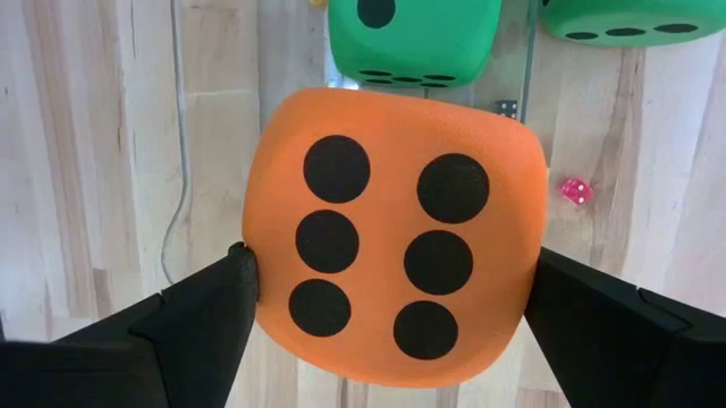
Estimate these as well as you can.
Check whether the green die at pixel column 406, row 43 lies right of the TCP.
Yes.
